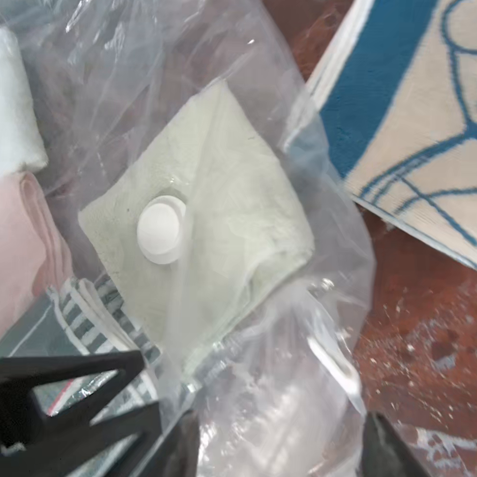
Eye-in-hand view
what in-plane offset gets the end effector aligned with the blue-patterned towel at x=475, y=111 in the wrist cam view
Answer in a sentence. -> For the TCP to aim directly at the blue-patterned towel, the required in-plane correction is 0.135 metres to the right and 0.059 metres up.
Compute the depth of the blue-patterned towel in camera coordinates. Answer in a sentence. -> From where the picture was taken, the blue-patterned towel is about 0.230 metres away.
